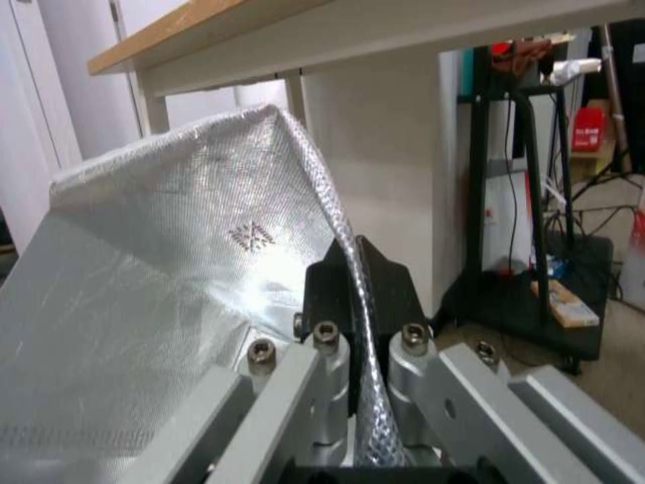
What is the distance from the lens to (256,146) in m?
0.16

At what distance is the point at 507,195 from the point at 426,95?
0.38 meters

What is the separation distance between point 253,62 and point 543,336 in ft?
3.06

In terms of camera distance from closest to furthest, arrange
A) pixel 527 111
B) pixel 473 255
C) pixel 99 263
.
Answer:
pixel 99 263 → pixel 527 111 → pixel 473 255

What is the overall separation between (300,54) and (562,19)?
25.3 cm

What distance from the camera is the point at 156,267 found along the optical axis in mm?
203

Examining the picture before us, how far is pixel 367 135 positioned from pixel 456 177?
310 millimetres

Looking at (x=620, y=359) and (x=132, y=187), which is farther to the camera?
(x=620, y=359)

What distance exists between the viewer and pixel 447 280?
1.12 meters

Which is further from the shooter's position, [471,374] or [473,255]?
[473,255]

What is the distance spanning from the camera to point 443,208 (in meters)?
1.02

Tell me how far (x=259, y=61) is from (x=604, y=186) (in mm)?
2291

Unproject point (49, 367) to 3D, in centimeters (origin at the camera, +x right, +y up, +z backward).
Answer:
(-15.9, -5.4, -18.6)

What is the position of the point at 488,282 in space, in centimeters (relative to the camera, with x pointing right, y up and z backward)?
(57.0, -10.6, -113.7)

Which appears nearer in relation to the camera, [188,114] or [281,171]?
[281,171]

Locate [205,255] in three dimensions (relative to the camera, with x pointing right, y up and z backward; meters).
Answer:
(-0.070, -0.006, -0.192)

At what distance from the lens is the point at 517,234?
1043mm

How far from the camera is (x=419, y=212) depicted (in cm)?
99.5

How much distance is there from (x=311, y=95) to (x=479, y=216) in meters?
0.64

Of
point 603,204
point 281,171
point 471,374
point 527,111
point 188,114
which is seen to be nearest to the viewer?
point 471,374

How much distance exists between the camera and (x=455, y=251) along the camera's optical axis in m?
1.13

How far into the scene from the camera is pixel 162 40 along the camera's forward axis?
45.5 centimetres

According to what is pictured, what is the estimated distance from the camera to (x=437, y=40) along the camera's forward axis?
0.28m
